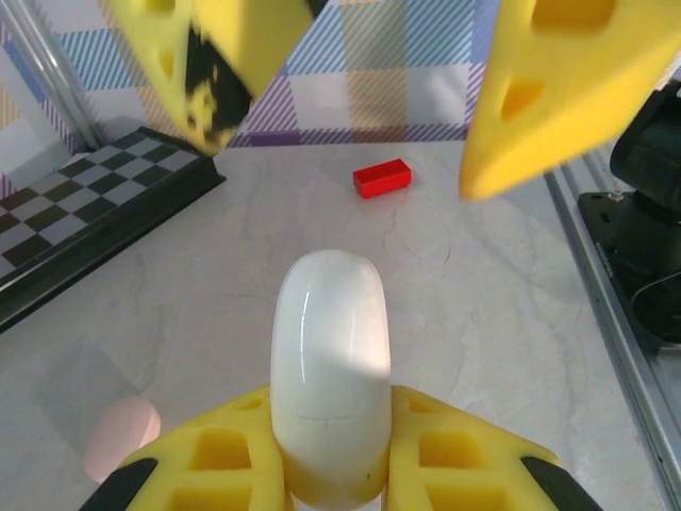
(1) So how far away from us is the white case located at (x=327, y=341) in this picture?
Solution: around 0.062 metres
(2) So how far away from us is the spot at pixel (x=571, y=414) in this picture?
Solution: around 0.289 metres
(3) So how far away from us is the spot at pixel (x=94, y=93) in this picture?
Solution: around 0.695 metres
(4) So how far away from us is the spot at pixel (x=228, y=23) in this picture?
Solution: around 0.089 metres
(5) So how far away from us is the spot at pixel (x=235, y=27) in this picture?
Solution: around 0.091 metres
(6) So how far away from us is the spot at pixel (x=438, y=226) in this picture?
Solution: around 0.451 metres
